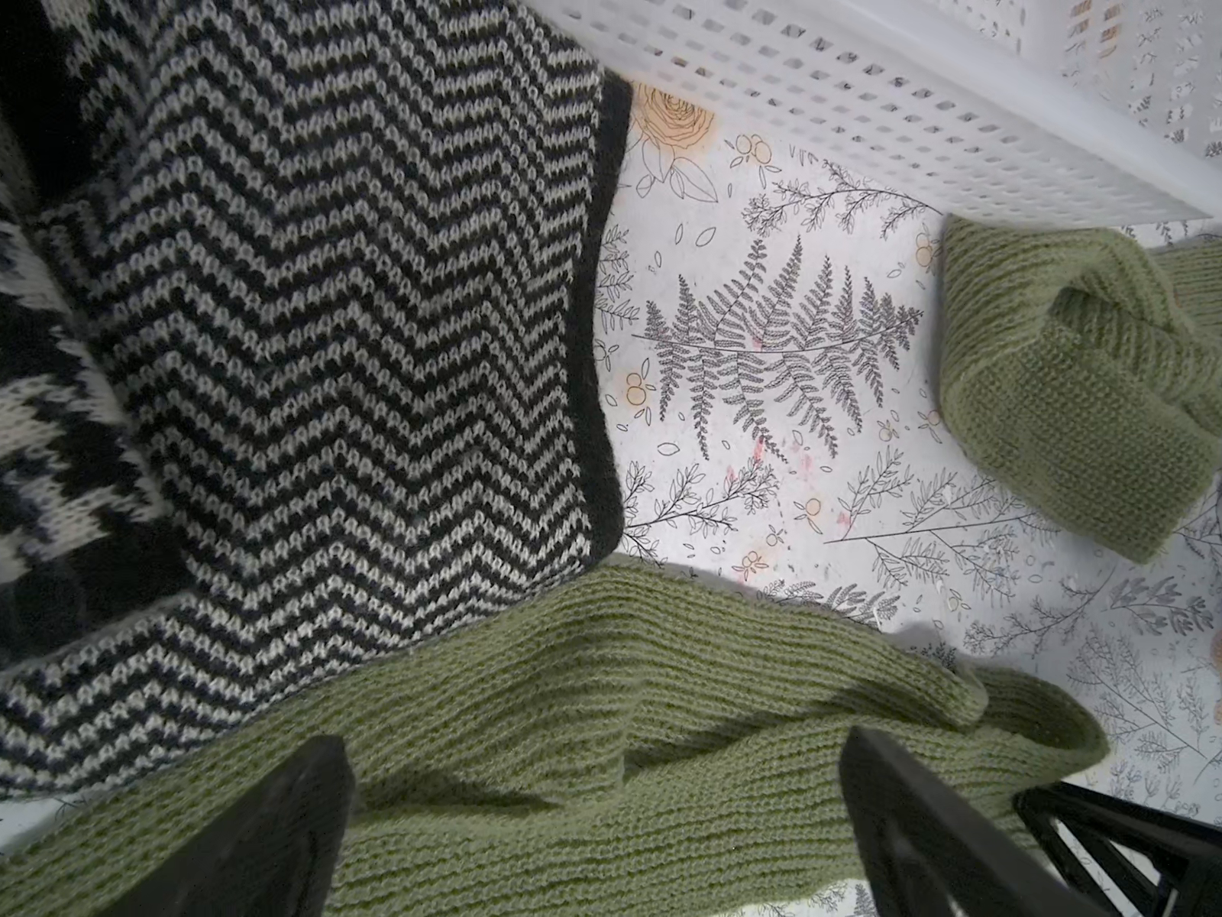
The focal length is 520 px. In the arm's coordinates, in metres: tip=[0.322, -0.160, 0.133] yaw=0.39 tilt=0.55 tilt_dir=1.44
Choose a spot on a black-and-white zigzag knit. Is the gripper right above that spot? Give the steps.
Black-and-white zigzag knit: at (322, 358)
Spot straight below the gripper: (511, 612)
Gap right in the image ~ -0.058 m
Gap up in the image ~ 0.078 m
Image right, in the arm's axes = (cos(yaw), sin(yaw)) = (cos(0.39), sin(0.39)) = (0.925, 0.380)
Image up, in the arm's axes = (-sin(yaw), cos(yaw)) = (-0.380, 0.925)
Move = gap right * image right + gap up * image up = -0.058 * (0.925, 0.380) + 0.078 * (-0.380, 0.925) = (-0.083, 0.050) m
Goal = tip + move = (0.322, -0.160) + (-0.083, 0.050) = (0.239, -0.110) m
Distance to move = sqrt((-0.083)**2 + 0.050**2) = 0.097 m
Lined up (within 0.02 m)? 0.097 >= 0.02, so no
